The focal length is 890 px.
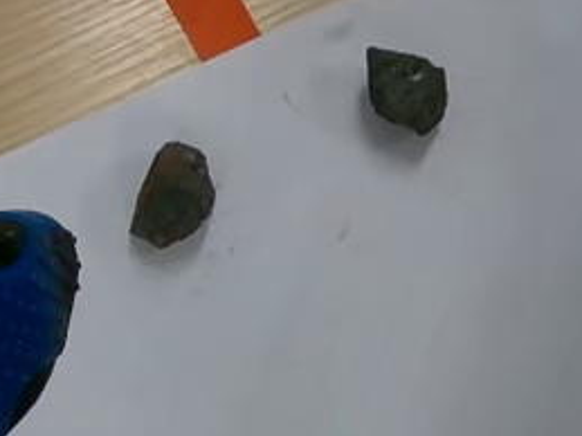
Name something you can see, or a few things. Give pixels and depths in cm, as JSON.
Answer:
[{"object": "white paper sheet", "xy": [347, 434], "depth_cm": 24.1}]

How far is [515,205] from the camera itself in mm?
262

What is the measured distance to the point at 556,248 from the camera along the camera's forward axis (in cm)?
26.2

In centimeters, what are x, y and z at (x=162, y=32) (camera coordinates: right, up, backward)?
(-3.7, 5.3, -25.8)

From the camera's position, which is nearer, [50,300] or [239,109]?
[50,300]

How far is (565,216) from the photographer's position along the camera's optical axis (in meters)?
0.264

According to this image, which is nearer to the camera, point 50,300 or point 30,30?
point 50,300

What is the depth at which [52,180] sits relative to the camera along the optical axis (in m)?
0.244

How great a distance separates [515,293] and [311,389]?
0.067 metres

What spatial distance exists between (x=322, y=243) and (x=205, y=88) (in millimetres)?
55

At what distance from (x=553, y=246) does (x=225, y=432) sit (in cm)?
11.1

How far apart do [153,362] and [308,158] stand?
0.072 m

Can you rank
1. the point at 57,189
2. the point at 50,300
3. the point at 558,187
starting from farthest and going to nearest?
1. the point at 558,187
2. the point at 57,189
3. the point at 50,300

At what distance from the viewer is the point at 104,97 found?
0.251 meters

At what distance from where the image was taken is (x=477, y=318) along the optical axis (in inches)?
9.99

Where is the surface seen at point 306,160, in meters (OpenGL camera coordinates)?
(0.005, 0.016, -0.256)

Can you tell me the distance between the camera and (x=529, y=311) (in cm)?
25.6

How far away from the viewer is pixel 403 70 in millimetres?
247
